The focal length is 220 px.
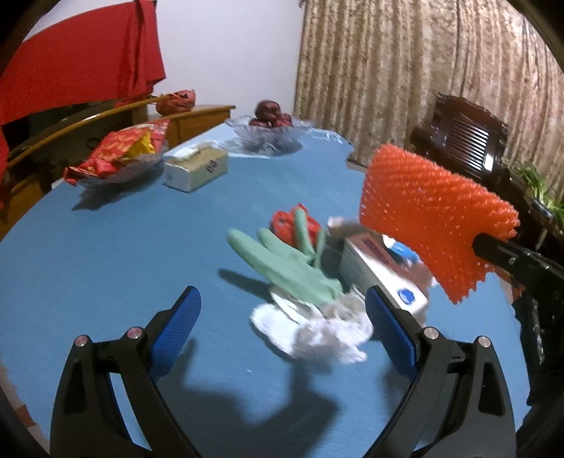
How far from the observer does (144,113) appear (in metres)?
1.03

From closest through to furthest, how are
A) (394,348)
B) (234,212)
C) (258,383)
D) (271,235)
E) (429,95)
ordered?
(394,348) < (258,383) < (271,235) < (234,212) < (429,95)

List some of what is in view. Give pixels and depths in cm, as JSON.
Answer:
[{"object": "crumpled white tissue", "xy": [314, 331], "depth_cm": 15.7}, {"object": "tissue box", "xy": [196, 169], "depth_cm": 37.5}, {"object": "pale green rubber glove", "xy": [286, 264], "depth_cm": 20.0}, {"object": "blue-covered counter", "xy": [123, 247], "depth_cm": 26.0}, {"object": "red crumpled wrapper", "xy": [286, 222], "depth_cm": 27.1}]

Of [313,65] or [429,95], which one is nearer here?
[429,95]

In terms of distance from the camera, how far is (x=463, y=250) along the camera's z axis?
0.404ft

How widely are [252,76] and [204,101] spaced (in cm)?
58.2

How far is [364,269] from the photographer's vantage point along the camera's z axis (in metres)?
0.20

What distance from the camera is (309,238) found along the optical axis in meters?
0.23

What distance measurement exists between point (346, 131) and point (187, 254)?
2251mm

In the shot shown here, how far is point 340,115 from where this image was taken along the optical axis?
2015 millimetres

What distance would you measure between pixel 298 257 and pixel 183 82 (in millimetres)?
1683

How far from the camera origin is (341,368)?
15.9 cm

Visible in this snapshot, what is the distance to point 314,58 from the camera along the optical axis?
1.84 m

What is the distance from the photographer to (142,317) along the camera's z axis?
0.593 feet

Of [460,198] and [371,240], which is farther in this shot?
[371,240]

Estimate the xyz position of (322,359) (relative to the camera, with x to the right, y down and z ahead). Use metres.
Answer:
(0.034, 0.113, 0.166)

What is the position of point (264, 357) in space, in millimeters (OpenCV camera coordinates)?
(-17, 110, 167)

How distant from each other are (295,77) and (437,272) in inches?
104.53
